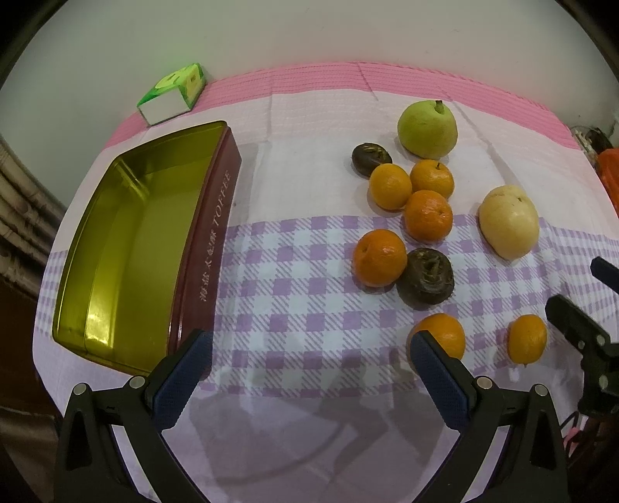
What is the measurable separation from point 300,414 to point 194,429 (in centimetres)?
8.4

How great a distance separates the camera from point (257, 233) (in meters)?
0.193

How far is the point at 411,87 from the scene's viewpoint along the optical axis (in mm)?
296

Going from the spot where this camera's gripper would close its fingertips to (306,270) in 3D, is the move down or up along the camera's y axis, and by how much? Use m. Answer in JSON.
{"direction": "up", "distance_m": 0.028}

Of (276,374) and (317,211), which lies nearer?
(276,374)

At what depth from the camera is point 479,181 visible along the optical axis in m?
0.203

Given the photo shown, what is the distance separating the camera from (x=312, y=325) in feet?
0.521

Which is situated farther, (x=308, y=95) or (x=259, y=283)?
(x=308, y=95)

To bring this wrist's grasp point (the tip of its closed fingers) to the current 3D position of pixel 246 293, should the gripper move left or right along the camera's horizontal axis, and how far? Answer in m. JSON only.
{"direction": "left", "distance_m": 0.047}

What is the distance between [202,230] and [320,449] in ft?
0.565

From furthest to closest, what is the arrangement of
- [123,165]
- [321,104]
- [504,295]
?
[321,104], [123,165], [504,295]

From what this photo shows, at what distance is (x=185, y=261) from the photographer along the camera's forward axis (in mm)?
133

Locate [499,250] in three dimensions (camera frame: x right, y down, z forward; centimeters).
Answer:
(16.4, -0.9, 15.8)

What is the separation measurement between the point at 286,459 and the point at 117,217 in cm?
31.3

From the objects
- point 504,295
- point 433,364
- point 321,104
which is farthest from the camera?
point 321,104

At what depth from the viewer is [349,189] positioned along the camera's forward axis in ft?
0.673

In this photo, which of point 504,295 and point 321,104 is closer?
point 504,295

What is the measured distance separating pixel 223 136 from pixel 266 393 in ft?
0.701

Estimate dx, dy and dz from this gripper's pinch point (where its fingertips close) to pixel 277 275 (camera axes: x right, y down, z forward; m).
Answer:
(-0.024, -0.024, 0.045)

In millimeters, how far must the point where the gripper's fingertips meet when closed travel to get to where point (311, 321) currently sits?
30

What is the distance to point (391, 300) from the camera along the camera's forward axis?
0.161 meters

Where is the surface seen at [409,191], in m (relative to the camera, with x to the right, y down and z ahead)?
(0.079, -0.056, 0.172)

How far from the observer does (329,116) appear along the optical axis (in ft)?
0.851

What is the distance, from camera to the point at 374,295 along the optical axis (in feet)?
0.536

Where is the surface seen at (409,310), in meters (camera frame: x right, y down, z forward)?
(0.071, 0.035, 0.157)

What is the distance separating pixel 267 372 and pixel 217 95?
0.439 metres

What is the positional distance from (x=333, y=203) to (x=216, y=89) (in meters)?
0.373
